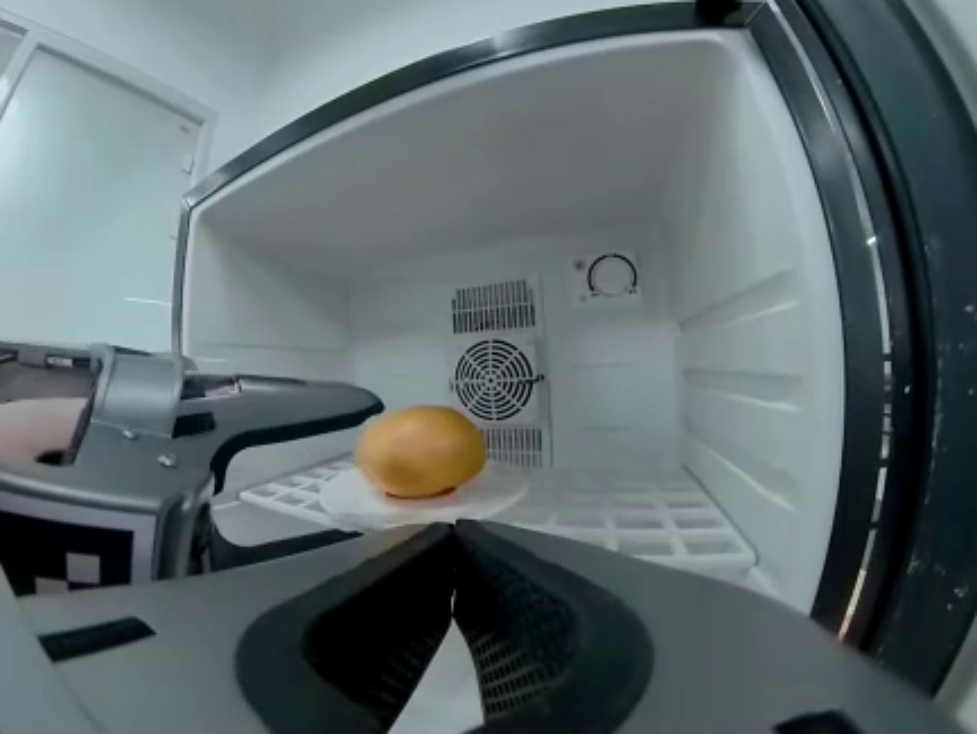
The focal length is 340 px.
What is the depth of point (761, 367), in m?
0.128
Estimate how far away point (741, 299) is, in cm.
14.4
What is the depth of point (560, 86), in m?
0.137
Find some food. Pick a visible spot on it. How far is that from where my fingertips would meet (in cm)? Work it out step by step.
Where the fingertips would meet: at (439, 517), depth ≈ 10.7 cm
Food: at (414, 452), depth ≈ 21.4 cm
Forward = object depth − fingertip depth = 21.4 − 10.7 = 10.7 cm
Right of the fingertips ≈ -2.3 cm
Down from the fingertips ≈ 0.9 cm
Straight-line distance = √(forward² + right² + down²) = √(10.7² + (-2.3)² + 0.9²) = 11.0 cm
